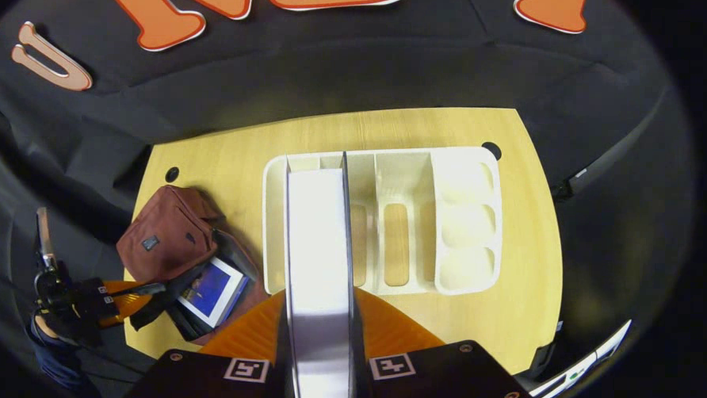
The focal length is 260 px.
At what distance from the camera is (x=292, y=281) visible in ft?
0.398

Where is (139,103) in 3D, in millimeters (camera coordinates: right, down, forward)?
(-447, -231, 368)

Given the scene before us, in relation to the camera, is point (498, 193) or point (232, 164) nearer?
point (498, 193)

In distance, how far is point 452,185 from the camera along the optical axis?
350 millimetres

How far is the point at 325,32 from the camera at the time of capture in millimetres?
275

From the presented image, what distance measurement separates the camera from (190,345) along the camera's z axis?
435 mm

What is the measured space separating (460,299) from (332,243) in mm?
427

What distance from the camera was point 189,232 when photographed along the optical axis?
43.3 cm

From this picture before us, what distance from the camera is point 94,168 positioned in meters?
0.512

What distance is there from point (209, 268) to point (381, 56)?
0.545 metres

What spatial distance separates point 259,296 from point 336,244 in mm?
400

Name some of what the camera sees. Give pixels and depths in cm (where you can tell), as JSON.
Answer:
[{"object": "sleeve", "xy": [56, 352]}, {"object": "bag", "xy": [163, 244], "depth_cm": 42.9}, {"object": "blue-covered book", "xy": [211, 290], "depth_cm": 43.1}, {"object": "bookshelf", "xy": [460, 212], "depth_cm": 34.3}, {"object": "white book", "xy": [318, 244], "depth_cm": 12.8}]

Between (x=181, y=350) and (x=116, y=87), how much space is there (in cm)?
55.0

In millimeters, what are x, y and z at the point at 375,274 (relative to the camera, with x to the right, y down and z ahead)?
(44, 161, 465)

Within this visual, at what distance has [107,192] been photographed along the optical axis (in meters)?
0.528

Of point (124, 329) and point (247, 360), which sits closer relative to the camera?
point (247, 360)

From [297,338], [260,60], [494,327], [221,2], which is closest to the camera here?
[297,338]

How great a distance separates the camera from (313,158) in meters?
0.365
